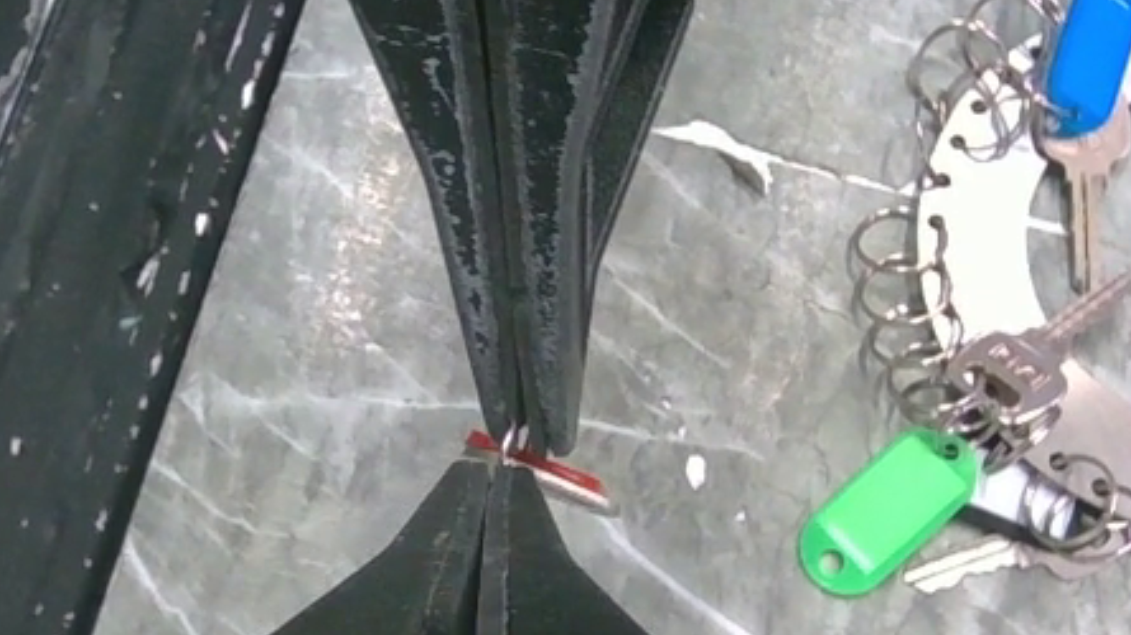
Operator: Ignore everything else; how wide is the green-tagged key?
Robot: The true width of the green-tagged key is 2.2 centimeters.
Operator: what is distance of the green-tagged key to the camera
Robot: The camera is separated from the green-tagged key by 26.4 centimeters.
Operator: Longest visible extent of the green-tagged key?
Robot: At its longest, the green-tagged key measures roughly 5.0 centimeters.
